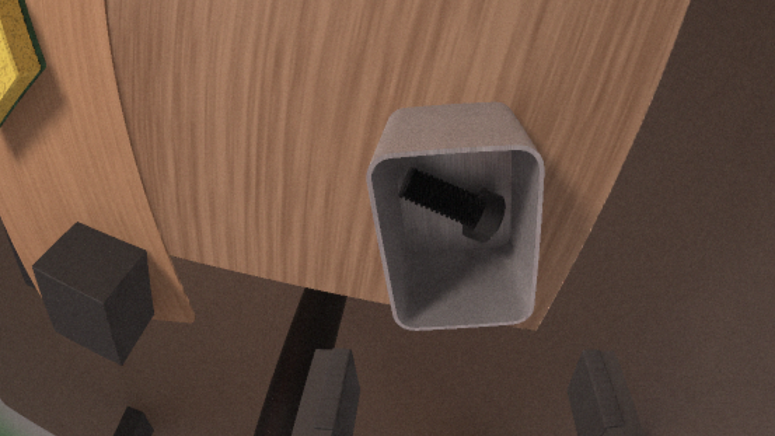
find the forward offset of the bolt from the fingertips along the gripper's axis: around 11.3 cm
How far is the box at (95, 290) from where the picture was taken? around 21.2 cm
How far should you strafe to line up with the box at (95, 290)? left 26.1 cm
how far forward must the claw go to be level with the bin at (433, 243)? around 13.6 cm
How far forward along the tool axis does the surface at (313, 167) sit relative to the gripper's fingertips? around 13.7 cm
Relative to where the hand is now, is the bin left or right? left
